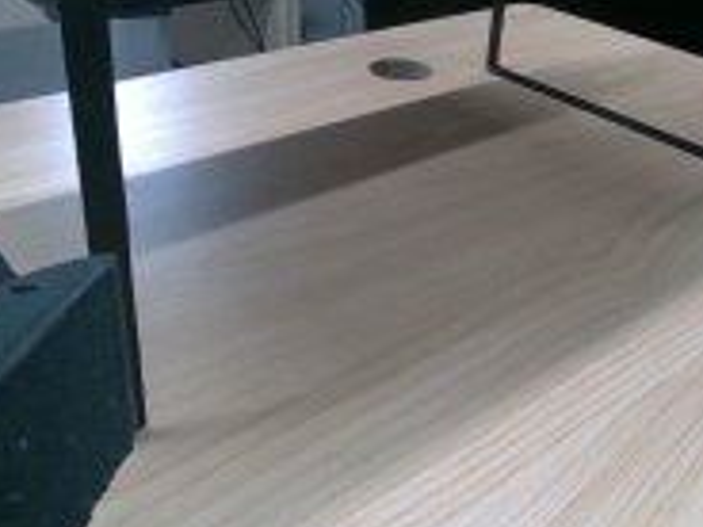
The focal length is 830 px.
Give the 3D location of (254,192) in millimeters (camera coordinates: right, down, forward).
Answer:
(-67, -50, 588)

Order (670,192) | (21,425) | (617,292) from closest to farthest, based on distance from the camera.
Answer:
(21,425)
(617,292)
(670,192)

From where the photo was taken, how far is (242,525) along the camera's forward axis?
13.26 inches

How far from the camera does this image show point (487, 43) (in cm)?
92.5

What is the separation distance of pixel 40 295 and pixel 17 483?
0.063 ft

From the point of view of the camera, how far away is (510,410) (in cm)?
40.2

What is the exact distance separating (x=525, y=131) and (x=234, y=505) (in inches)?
18.25

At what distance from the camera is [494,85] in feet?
2.65

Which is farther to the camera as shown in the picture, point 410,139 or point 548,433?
point 410,139

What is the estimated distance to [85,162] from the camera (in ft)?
1.05

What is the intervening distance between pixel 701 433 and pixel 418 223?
234 mm

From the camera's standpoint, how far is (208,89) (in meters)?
0.76

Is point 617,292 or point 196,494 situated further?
point 617,292

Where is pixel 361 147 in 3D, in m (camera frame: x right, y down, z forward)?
(0.009, -0.094, 0.665)

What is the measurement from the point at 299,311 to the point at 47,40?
1.45 metres

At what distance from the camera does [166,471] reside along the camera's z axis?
0.36 meters

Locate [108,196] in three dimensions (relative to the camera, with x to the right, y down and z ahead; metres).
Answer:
(-0.093, -0.026, 0.329)

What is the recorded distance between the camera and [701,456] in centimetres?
37.7

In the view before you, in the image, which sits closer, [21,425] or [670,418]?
[21,425]

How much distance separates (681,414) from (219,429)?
0.734 feet

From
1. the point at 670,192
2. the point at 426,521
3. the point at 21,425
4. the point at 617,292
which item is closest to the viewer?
the point at 21,425

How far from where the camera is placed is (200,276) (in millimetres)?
494

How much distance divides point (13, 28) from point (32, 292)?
172.3 centimetres
